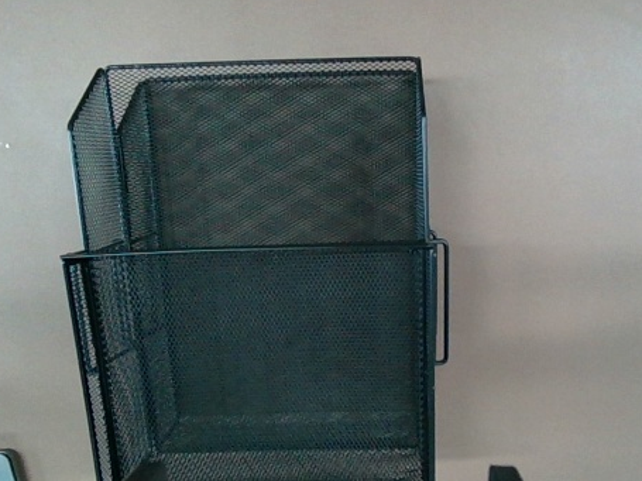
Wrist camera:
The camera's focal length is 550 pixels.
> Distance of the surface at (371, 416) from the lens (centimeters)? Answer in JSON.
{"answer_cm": 52.7}
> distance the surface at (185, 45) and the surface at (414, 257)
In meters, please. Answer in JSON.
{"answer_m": 0.275}
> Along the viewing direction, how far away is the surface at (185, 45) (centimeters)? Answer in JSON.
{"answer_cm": 50.1}
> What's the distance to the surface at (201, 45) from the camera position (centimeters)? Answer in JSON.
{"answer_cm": 50.0}
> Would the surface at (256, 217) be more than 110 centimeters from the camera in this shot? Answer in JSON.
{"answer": false}
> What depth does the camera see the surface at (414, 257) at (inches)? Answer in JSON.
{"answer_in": 19.7}
